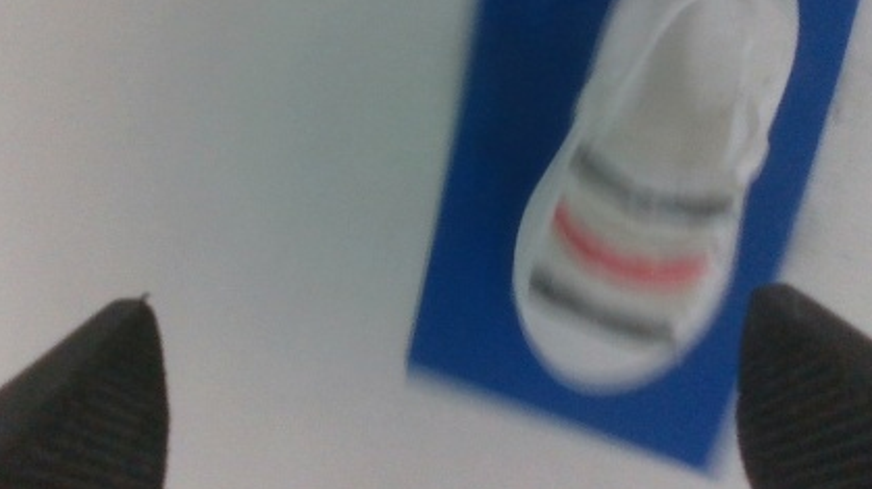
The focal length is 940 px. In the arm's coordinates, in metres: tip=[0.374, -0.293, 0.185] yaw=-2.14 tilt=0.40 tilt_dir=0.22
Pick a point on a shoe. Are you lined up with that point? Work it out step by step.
Shoe: pixel (608, 271)
Spot straight below the gripper: (595, 173)
Error right in the image ≈ 0.004 m
Error up in the image ≈ -0.026 m
Image right, in the arm's axes = (cos(yaw), sin(yaw)) = (cos(-2.14), sin(-2.14)) = (-0.539, -0.842)
Image up, in the arm's axes = (-sin(yaw), cos(yaw)) = (0.842, -0.539)
Move = error right * image right + error up * image up = 0.004 * (-0.539, -0.842) + (-0.026) * (0.842, -0.539) = (-0.024, 0.011) m
Goal = tip + move = (0.374, -0.293) + (-0.024, 0.011) = (0.350, -0.282) m
Length of the move = sqrt((-0.024)^2 + 0.011^2) = 0.026 m
Lined up (within 0.02 m)? 0.026 >= 0.02, so no
